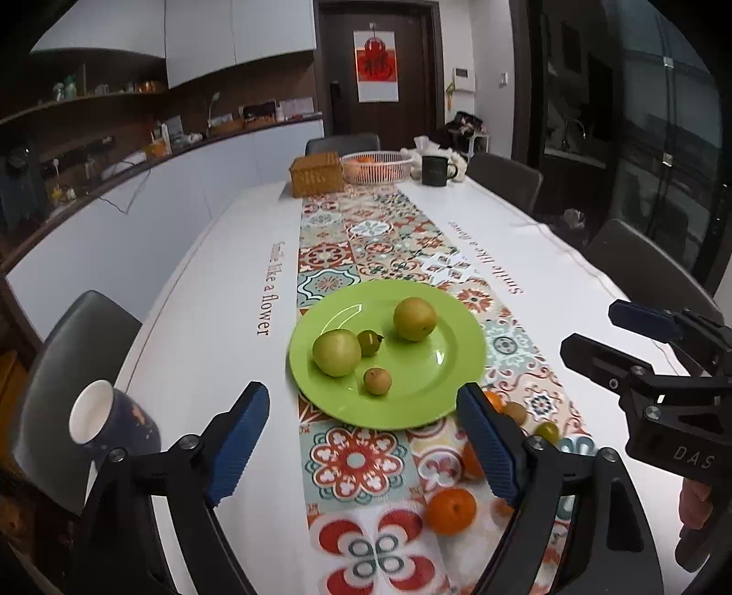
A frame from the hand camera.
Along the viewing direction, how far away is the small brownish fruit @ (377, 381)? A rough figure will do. 10 inches
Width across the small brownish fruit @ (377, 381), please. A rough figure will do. 1 inch
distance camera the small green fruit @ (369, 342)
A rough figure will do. 12 inches
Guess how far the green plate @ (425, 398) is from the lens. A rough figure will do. 10 inches
